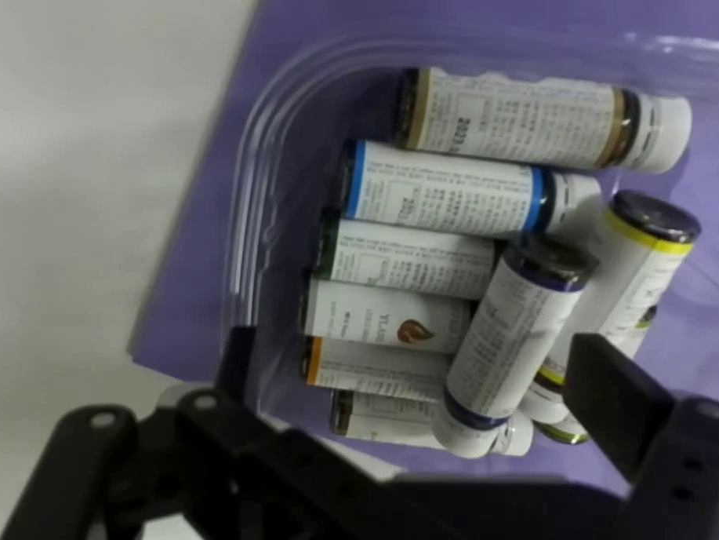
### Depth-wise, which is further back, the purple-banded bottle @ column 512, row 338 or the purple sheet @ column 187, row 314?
The purple sheet is further away.

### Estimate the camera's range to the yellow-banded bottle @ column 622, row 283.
Depth: 16.1cm.

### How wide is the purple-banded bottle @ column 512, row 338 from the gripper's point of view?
I'd say 2.3cm.

